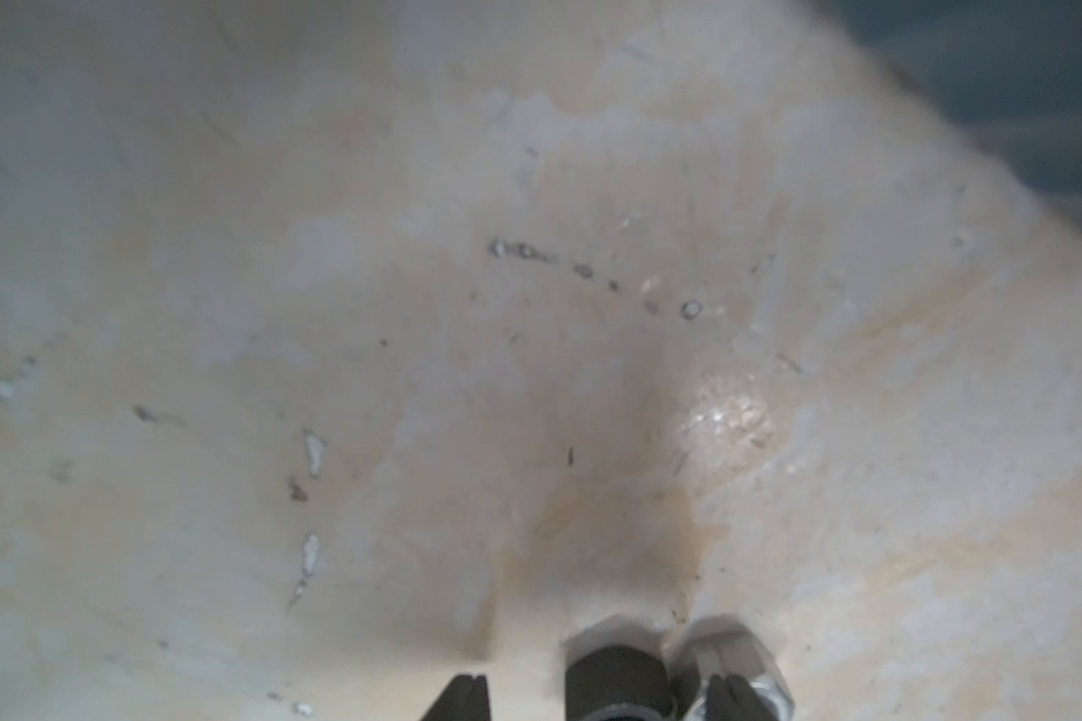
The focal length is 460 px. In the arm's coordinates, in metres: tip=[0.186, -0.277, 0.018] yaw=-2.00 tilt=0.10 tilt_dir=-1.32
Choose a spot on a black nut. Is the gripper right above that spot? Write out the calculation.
Black nut: pixel (619, 719)
Spot straight below the gripper: (585, 689)
Gap right in the image ≈ 0.008 m
Gap up in the image ≈ -0.010 m
Image right, in the arm's axes = (cos(yaw), sin(yaw)) = (cos(-2.00), sin(-2.00)) = (-0.416, -0.909)
Image up, in the arm's axes = (-sin(yaw), cos(yaw)) = (0.909, -0.416)
Move = gap right × image right + gap up × image up = 0.008 × (-0.416, -0.909) + (-0.010) × (0.909, -0.416) = (-0.012, -0.003) m
New position = tip + move = (0.186, -0.277) + (-0.012, -0.003) = (0.174, -0.280) m
Distance to move = √((-0.012)² + (-0.003)²) = 0.012 m
Lined up (within 0.02 m)? 0.012 < 0.02, so yes
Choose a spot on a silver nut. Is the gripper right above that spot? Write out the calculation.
Silver nut: pixel (744, 655)
Spot straight below the gripper: (585, 689)
Gap right in the image ≈ 0.035 m
Gap up in the image ≈ 0.002 m
Image right, in the arm's axes = (cos(yaw), sin(yaw)) = (cos(-2.00), sin(-2.00)) = (-0.416, -0.909)
Image up, in the arm's axes = (-sin(yaw), cos(yaw)) = (0.909, -0.416)
Move = gap right × image right + gap up × image up = 0.035 × (-0.416, -0.909) + 0.002 × (0.909, -0.416) = (-0.013, -0.033) m
New position = tip + move = (0.186, -0.277) + (-0.013, -0.033) = (0.173, -0.310) m
Distance to move = √((-0.013)² + (-0.033)²) = 0.035 m
Lined up (within 0.02 m)? 0.035 ≥ 0.02, so no
